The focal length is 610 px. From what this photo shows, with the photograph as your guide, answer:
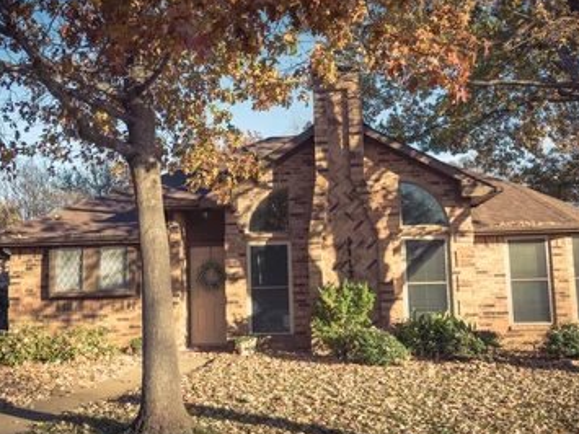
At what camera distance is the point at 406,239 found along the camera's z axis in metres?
13.6

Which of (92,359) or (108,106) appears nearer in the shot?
(108,106)

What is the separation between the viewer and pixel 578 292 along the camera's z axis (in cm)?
1454

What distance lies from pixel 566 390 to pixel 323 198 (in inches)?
239

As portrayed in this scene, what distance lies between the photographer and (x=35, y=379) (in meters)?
10.5

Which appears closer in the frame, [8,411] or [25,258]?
[8,411]

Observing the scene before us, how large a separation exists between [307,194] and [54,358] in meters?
6.32

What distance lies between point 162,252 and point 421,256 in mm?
8166

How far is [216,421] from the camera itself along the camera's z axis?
23.7ft

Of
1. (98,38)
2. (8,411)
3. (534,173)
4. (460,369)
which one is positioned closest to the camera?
(98,38)

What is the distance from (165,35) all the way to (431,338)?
8638mm

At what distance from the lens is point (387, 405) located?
802cm

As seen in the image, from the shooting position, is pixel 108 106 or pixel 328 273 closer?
pixel 108 106

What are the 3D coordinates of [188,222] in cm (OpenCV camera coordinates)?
(-241, 14, 1450)

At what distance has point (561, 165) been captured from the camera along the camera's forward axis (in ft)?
73.9

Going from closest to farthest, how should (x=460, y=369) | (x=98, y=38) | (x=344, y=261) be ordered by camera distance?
1. (x=98, y=38)
2. (x=460, y=369)
3. (x=344, y=261)

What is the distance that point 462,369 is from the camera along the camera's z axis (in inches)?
424

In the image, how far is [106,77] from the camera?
8638mm

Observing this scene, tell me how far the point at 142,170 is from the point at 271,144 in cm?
1094

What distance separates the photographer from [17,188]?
31.3 metres

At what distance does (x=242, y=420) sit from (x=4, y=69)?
4935 mm

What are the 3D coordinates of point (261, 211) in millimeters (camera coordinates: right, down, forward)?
(-633, -131, 13881)

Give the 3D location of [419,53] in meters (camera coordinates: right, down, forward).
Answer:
(1.45, -1.82, 6.79)
